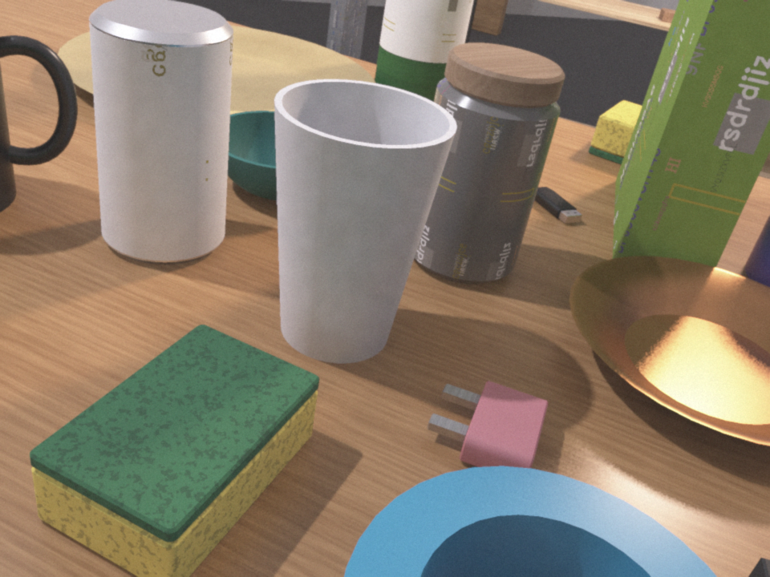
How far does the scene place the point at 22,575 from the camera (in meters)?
0.237

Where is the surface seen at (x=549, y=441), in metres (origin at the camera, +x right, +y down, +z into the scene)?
(0.072, 0.067, 0.327)

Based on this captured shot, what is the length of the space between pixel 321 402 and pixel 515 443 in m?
0.085

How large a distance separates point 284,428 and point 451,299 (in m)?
0.163

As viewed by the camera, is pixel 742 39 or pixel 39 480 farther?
pixel 742 39

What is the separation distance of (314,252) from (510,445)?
0.113 metres

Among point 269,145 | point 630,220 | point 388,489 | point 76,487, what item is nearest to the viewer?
point 76,487

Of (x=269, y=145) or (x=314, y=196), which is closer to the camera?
(x=314, y=196)

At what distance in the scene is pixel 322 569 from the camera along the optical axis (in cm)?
25.5

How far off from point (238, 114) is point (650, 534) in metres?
0.377

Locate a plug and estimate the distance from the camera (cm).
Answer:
[557,205], 51.8 cm

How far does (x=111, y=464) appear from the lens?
0.238 metres

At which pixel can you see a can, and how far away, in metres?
(161, 127), 0.350 metres

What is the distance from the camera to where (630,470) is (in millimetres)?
320

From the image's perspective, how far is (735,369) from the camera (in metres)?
0.389

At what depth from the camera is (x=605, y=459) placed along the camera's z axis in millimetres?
323

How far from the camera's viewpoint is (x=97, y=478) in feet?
0.764

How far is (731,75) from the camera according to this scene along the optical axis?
0.396m

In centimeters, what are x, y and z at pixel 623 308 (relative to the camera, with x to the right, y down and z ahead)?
(13.3, 1.1, 41.5)
